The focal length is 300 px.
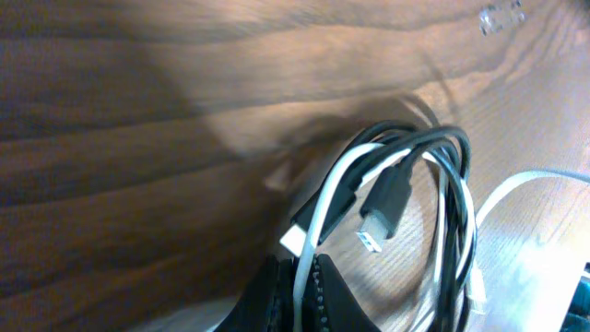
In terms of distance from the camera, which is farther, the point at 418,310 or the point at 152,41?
the point at 418,310

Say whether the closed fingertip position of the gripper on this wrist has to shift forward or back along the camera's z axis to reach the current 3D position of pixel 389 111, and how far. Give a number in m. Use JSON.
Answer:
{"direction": "forward", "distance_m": 0.036}

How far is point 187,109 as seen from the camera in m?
0.08

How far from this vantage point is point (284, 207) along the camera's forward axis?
0.326 feet

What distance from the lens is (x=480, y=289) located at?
227 mm

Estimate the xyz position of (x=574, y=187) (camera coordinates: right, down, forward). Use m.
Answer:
(0.413, 0.032, 0.441)

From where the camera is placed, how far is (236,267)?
0.09 m

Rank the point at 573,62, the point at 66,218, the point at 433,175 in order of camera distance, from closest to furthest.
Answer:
1. the point at 66,218
2. the point at 433,175
3. the point at 573,62

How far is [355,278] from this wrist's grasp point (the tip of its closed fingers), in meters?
0.05

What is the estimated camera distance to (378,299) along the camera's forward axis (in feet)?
0.47

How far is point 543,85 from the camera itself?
0.919 feet

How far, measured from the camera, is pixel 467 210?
0.16 m

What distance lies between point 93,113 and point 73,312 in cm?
4.4

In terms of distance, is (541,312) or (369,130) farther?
(541,312)

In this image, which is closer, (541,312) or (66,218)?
(66,218)

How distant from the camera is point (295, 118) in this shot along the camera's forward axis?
99mm

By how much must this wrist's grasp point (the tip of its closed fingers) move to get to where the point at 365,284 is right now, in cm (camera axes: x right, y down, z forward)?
(3.2, 2.0, 3.9)

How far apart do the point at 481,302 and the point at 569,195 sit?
1.003 ft

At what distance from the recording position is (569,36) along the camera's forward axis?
0.32 metres

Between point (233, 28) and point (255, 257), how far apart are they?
0.223 ft

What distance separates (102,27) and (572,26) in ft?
1.47

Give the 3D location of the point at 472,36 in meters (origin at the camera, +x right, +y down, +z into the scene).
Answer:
(0.104, -0.077, 0.176)

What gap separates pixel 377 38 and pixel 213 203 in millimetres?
92

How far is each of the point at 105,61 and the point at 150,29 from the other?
0.51 inches

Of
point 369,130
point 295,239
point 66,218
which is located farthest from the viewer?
point 369,130

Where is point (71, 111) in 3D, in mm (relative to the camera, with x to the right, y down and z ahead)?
(-47, -11, 62)

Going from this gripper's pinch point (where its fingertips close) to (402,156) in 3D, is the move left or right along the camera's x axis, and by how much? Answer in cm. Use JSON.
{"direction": "right", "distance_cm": 4.1}
